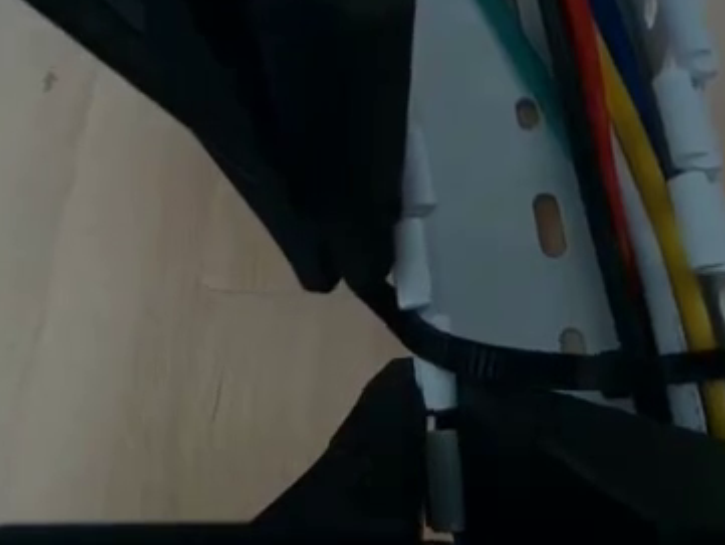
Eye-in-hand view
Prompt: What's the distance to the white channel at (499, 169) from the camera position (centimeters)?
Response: Relative to the camera, the white channel at (499, 169) sits at a depth of 11.1 centimeters.

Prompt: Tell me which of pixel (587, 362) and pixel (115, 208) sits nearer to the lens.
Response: Of pixel (587, 362) and pixel (115, 208), the lower depth value goes to pixel (587, 362).

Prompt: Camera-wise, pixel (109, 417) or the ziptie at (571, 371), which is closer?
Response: Of the ziptie at (571, 371) and pixel (109, 417), the one nearer the lens is the ziptie at (571, 371).

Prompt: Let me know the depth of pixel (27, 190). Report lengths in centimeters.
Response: The range from the camera to pixel (27, 190) is 17.0 centimeters.

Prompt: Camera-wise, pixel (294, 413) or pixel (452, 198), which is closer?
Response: Pixel (294, 413) and pixel (452, 198) differ in depth, and the closer of them is pixel (452, 198).

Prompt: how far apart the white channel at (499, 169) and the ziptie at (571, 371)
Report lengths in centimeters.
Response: The distance from the white channel at (499, 169) to the ziptie at (571, 371) is 3.8 centimeters.

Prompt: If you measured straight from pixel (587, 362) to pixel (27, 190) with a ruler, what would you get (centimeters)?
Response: The estimated distance from pixel (27, 190) to pixel (587, 362) is 14.7 centimeters.

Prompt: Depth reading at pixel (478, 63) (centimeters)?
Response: The camera sees pixel (478, 63) at a depth of 11.7 centimeters.

